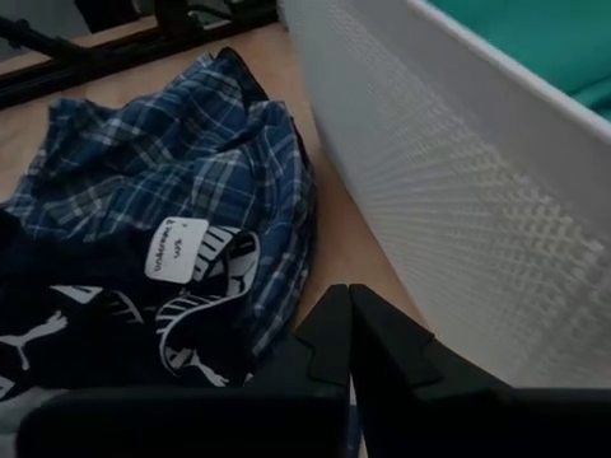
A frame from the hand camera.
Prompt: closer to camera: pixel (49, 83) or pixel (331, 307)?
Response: Pixel (331, 307).

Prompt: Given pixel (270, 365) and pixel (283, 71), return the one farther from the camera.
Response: Pixel (283, 71).

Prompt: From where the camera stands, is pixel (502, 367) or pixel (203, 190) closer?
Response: Pixel (502, 367).

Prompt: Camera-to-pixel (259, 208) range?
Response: Approx. 13.7 in.

